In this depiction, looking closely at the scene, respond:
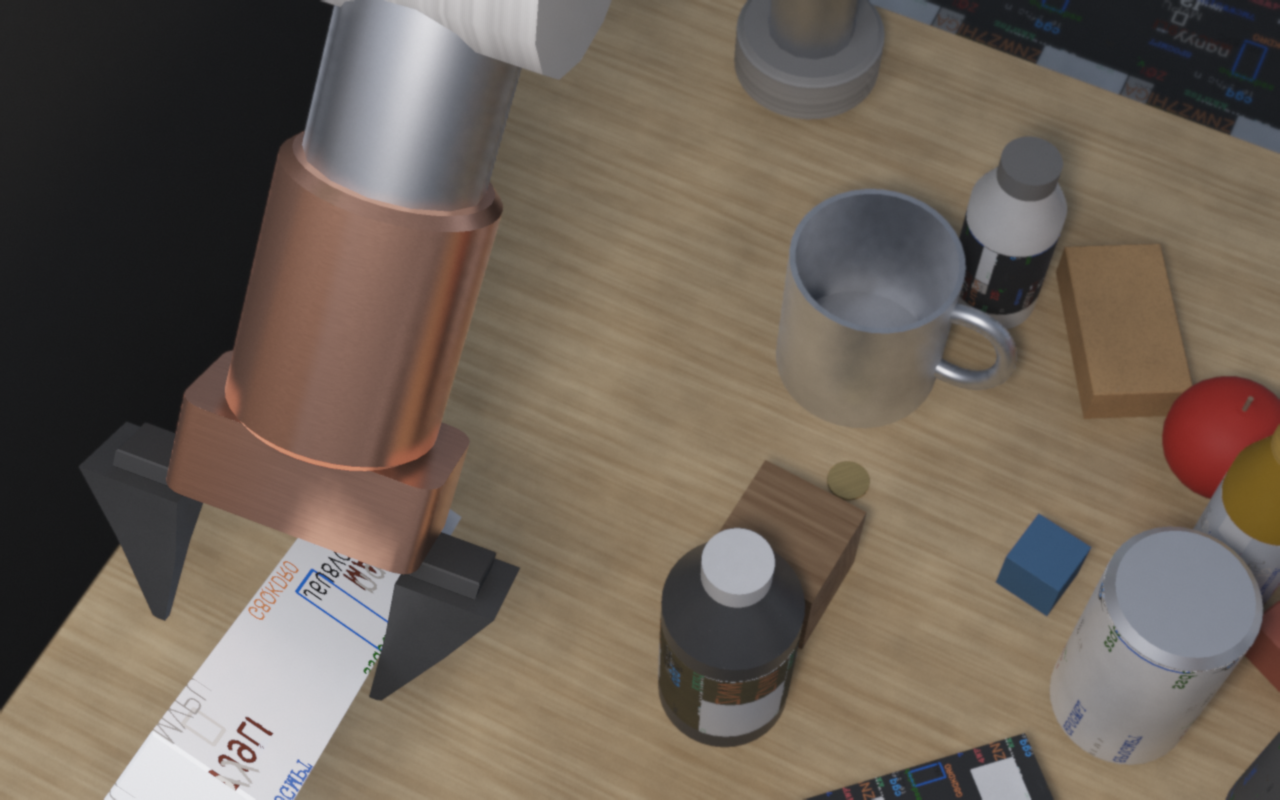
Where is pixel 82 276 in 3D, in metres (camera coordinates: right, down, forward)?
(-0.313, -0.069, 1.028)

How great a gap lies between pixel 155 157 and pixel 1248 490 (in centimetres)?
62.4

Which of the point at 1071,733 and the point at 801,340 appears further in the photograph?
the point at 801,340

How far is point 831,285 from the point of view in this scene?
0.973m

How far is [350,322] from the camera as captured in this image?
1.537 feet

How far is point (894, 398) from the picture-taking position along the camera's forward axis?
92.2 centimetres

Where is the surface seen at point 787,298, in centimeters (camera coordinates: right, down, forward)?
(7.3, -5.0, 90.4)

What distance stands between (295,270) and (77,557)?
748 mm

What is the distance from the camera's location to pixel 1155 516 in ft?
3.013

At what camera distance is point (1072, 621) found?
0.889 meters

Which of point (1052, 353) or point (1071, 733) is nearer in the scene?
point (1071, 733)

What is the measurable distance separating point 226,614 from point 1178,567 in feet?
1.457

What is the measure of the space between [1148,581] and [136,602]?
0.475 m

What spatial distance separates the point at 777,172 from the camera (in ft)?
3.371

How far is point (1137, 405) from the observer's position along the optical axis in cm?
93.6

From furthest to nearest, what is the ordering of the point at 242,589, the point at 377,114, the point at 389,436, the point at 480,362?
the point at 480,362
the point at 242,589
the point at 389,436
the point at 377,114

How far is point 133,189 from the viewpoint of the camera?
41.00 inches
